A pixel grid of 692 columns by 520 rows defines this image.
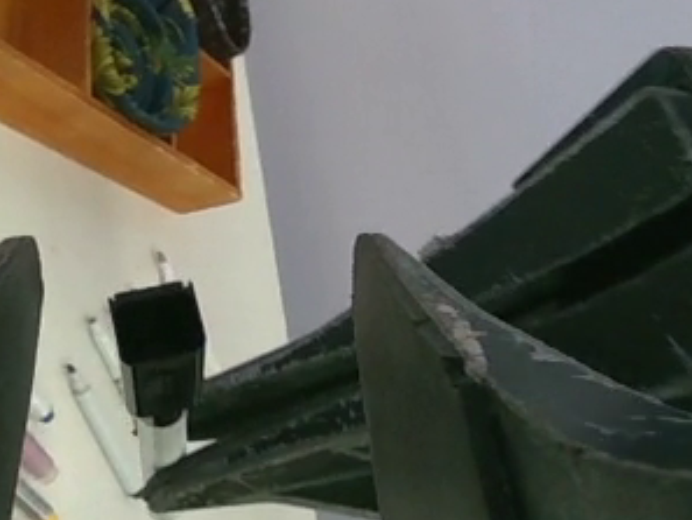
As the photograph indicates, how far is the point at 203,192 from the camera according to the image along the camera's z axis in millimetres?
568

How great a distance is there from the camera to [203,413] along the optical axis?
0.181 meters

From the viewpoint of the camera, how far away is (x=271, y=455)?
178 millimetres

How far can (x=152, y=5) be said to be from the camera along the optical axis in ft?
1.619

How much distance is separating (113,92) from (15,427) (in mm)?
349

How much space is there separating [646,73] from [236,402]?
0.098 metres

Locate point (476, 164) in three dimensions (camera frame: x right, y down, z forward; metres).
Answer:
(0.105, -0.080, 0.771)

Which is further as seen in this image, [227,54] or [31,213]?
[227,54]

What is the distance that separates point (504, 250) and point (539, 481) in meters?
0.109

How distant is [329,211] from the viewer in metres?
0.809

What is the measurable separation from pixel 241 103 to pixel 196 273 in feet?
0.618

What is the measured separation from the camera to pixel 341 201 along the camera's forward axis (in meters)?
0.806

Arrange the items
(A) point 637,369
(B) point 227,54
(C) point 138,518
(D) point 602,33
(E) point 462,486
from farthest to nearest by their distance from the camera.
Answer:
(D) point 602,33
(B) point 227,54
(C) point 138,518
(A) point 637,369
(E) point 462,486

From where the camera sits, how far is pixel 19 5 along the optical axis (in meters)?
0.448

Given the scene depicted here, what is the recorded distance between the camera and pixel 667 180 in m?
0.162

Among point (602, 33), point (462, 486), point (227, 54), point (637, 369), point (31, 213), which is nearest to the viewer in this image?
point (462, 486)

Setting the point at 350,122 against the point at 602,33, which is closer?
the point at 602,33

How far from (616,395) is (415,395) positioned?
0.021m

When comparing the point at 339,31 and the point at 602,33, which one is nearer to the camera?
the point at 602,33

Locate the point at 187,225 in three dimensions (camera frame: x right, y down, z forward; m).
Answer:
(-0.108, -0.024, 0.611)

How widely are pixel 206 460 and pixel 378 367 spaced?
71 millimetres

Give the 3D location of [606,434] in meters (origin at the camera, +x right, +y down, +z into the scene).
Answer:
(0.020, 0.013, 0.078)

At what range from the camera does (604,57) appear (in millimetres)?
742
